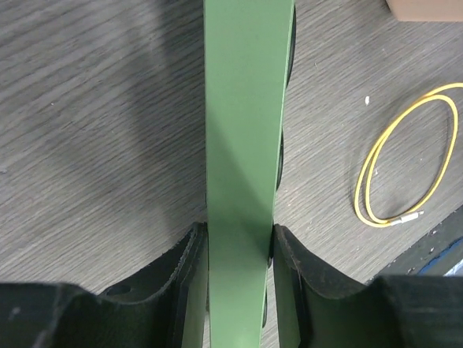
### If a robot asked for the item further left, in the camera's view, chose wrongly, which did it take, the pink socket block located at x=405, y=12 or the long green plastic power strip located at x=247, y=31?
the pink socket block

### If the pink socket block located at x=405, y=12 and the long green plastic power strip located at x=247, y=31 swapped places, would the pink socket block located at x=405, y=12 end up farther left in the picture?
yes

